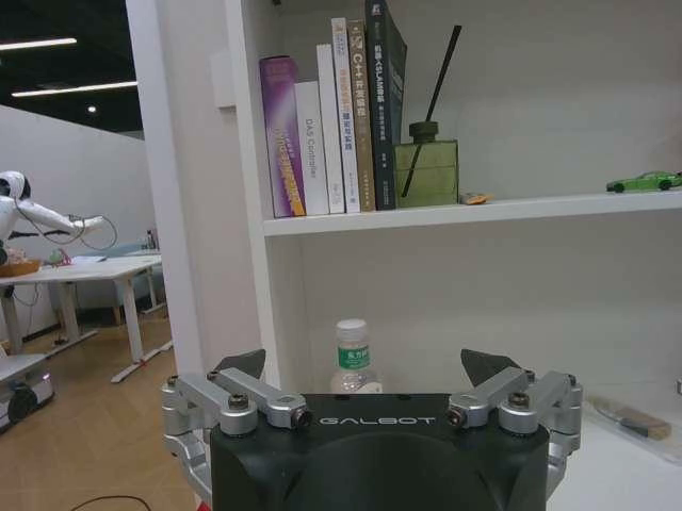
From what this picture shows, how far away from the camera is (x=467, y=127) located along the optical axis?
69.8cm

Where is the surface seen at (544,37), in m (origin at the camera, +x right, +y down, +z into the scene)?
(0.323, -0.360, 0.667)

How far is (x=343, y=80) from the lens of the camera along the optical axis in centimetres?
52.1

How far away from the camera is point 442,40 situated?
67.8cm

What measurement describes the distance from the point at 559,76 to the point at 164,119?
668 millimetres

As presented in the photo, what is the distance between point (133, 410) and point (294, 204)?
236.0 centimetres

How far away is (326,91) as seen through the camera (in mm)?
524

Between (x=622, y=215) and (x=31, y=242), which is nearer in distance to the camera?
(x=622, y=215)

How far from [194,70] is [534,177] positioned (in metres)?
0.609

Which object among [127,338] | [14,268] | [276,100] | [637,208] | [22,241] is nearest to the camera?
[637,208]

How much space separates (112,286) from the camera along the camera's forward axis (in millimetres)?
4089

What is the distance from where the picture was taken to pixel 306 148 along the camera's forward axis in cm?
54.3

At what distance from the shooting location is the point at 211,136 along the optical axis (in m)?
0.736

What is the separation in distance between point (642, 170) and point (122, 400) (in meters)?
2.788

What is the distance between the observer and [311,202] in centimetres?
55.3

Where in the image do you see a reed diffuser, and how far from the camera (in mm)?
(426, 169), 591 mm

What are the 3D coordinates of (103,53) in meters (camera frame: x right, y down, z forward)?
(-3.047, -2.659, 5.305)

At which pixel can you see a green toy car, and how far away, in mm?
[644, 182], 531 mm

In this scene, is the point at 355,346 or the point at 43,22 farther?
the point at 43,22
